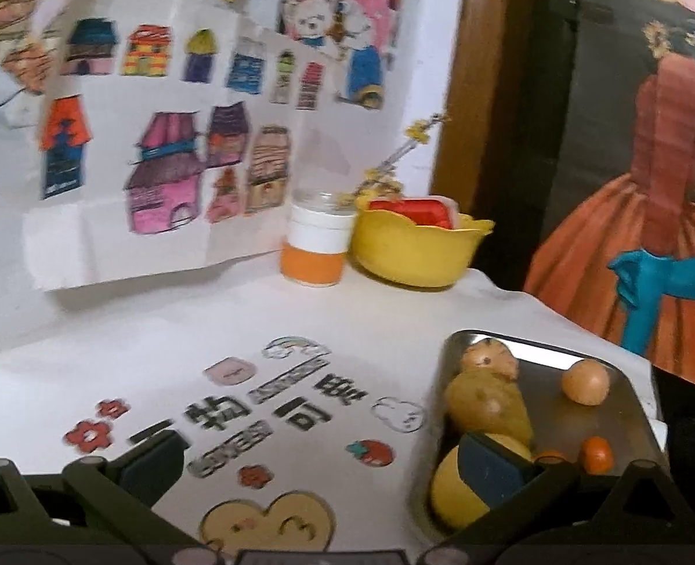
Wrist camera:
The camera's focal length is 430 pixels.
Point to a yellow fruit.
(453, 493)
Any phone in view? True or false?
False
Where in the image do you see a printed cloth, and how far from the camera (in centimetres)?
(178, 357), 32.0 cm
